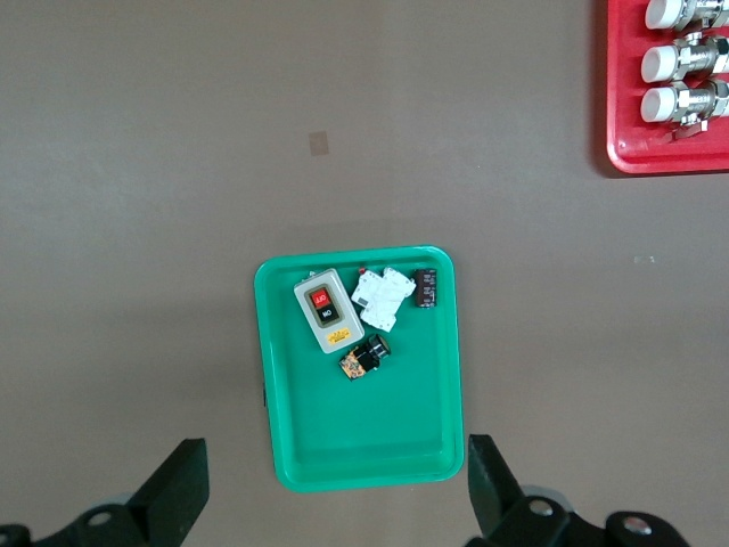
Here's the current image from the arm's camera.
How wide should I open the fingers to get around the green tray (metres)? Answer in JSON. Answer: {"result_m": 0.262}
